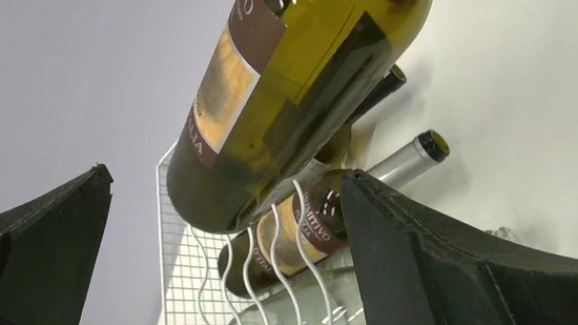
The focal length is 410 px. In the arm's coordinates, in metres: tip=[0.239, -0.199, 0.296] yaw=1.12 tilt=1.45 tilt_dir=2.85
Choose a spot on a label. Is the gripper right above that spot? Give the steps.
Label: pixel (252, 34)
Where the gripper would land: (554, 261)
Gap right in the image ≈ 0.012 m (as if seen from straight overhead; perspective puts the point's pixel left of the landing spot)
Gap up in the image ≈ 0.062 m
Image right, in the arm's axes = (cos(yaw), sin(yaw)) = (cos(1.12), sin(1.12)) = (0.436, 0.900)
Image up, in the arm's axes = (-sin(yaw), cos(yaw)) = (-0.900, 0.436)
Move = gap right × image right + gap up × image up = 0.012 × (0.436, 0.900) + 0.062 × (-0.900, 0.436) = (-0.051, 0.038) m
Target = tip + move = (0.239, -0.199) + (-0.051, 0.038) = (0.188, -0.161) m
Distance to move = √((-0.051)² + 0.038²) = 0.064 m
Lined up (within 0.02 m)? 0.064 ≥ 0.02, so no
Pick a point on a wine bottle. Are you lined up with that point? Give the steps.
Wine bottle: pixel (329, 157)
Where the gripper would land: (554, 261)
Gap right in the image ≈ -0.156 m
Gap up in the image ≈ 0.128 m
Image right, in the arm's axes = (cos(yaw), sin(yaw)) = (cos(1.12), sin(1.12)) = (0.436, 0.900)
Image up, in the arm's axes = (-sin(yaw), cos(yaw)) = (-0.900, 0.436)
Move = gap right × image right + gap up × image up = -0.156 × (0.436, 0.900) + 0.128 × (-0.900, 0.436) = (-0.183, -0.085) m
Target = tip + move = (0.239, -0.199) + (-0.183, -0.085) = (0.056, -0.284) m
Distance to move = √((-0.183)² + (-0.085)²) = 0.202 m
Lined up (within 0.02 m)? 0.202 ≥ 0.02, so no
